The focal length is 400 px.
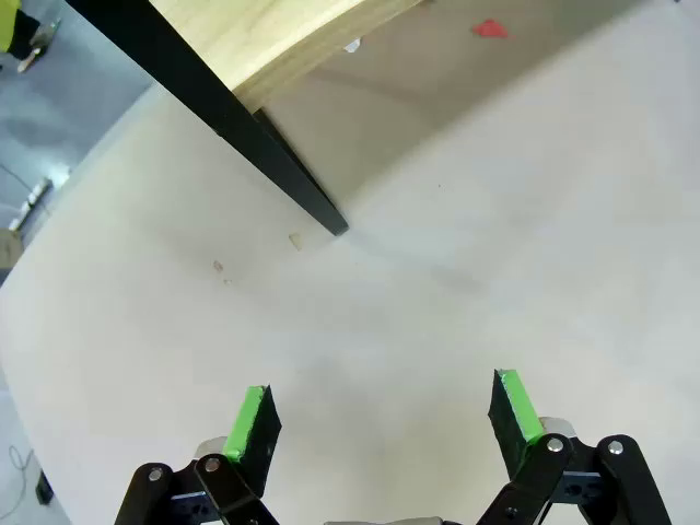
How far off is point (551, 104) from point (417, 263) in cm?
14.9

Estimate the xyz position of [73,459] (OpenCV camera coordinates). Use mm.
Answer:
(-267, 180, 276)

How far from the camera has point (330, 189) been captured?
0.26 metres

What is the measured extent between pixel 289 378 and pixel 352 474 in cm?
7.5

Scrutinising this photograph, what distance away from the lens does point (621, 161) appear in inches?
8.80

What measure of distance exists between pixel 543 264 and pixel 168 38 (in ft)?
0.74

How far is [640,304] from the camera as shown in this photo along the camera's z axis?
211 millimetres

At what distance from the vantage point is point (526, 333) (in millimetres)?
224

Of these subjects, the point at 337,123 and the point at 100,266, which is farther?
the point at 100,266

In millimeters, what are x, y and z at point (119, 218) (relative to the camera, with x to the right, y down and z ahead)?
(-198, -43, 291)

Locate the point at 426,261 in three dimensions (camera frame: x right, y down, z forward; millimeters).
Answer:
(43, -5, 241)

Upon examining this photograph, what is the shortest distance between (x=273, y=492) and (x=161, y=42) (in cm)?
26.5

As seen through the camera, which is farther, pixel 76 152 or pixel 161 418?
pixel 76 152

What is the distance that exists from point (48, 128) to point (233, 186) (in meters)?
2.12

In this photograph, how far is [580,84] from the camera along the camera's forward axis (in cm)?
23.5

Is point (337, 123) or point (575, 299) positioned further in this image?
point (337, 123)

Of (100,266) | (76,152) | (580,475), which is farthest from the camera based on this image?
(76,152)

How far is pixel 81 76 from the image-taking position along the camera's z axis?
61.20 inches

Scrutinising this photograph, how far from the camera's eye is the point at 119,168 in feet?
0.98

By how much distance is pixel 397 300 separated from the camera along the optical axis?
0.792 ft

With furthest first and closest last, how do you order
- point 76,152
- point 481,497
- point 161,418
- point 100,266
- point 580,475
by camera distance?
1. point 76,152
2. point 100,266
3. point 161,418
4. point 481,497
5. point 580,475

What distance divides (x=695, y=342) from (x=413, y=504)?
222 mm

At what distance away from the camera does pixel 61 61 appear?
162.6 cm
